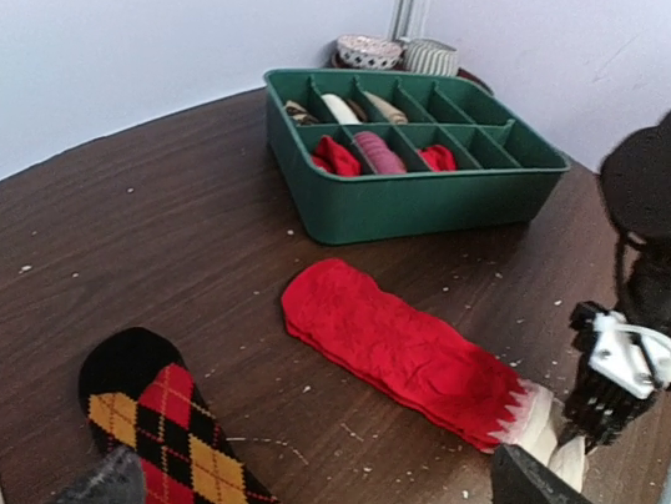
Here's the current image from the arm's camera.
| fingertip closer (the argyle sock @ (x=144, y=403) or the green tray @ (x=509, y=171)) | The argyle sock |
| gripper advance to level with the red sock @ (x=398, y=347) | 18.3 centimeters |
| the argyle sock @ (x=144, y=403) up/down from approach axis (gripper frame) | Down: 9.9 centimeters |
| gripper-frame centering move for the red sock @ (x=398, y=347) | Right: 5.8 centimeters; down: 9.8 centimeters |
